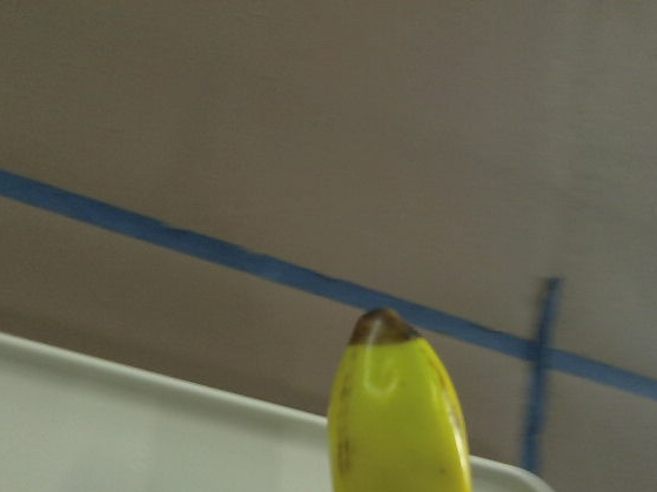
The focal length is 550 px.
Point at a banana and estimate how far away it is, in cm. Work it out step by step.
Location: (397, 433)
Edge pixels: (330, 441), (466, 433)
Apparent span = sqrt((466 - 330)**2 + (441 - 433)**2) = 136 px
Real span ~ 3.0 cm
Distance = focal length * real span / apparent span = 550 * 3.0 / 136 = 12.1 cm
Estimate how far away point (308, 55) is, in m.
0.244
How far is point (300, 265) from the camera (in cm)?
22.8
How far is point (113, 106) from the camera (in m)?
0.218
